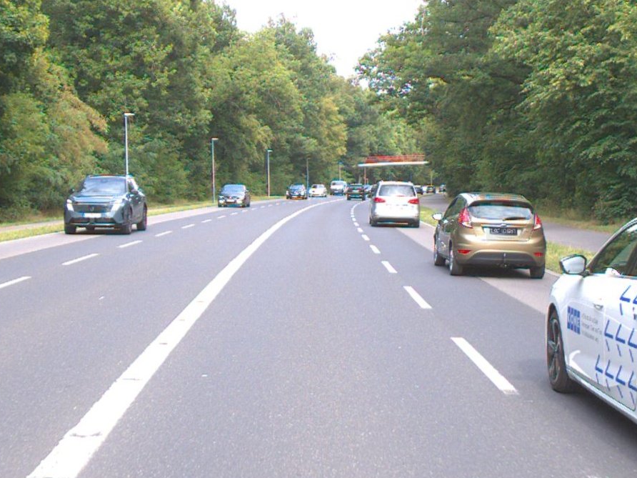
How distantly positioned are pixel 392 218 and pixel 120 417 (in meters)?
35.8

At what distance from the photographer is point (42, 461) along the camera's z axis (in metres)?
6.52

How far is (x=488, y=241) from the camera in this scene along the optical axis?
19.5 m

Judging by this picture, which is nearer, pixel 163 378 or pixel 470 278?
pixel 163 378

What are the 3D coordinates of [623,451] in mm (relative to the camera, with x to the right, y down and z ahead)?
(1825, 1211, 7022)

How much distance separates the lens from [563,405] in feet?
28.0

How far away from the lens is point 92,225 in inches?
1324

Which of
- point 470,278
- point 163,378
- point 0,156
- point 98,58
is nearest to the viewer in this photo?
point 163,378

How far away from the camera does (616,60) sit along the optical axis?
40014mm

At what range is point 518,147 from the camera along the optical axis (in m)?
67.1

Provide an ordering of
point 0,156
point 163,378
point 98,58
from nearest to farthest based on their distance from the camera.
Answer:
point 163,378 → point 0,156 → point 98,58

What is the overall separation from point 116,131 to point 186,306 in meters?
59.1

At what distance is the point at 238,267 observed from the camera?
21.6m

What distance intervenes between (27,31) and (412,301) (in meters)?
27.1

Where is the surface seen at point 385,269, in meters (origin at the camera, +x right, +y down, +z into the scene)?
(1.27, 0.54, 21.99)

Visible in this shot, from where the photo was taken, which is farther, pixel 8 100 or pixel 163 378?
pixel 8 100

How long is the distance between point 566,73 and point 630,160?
3.75m

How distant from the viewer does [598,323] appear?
7.94m

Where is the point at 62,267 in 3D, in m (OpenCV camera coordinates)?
(-4.59, 0.49, 20.62)

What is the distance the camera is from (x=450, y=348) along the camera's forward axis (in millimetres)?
11370

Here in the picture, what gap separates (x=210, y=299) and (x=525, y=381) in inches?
279

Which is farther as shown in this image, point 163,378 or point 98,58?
point 98,58

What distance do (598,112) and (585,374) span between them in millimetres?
34628
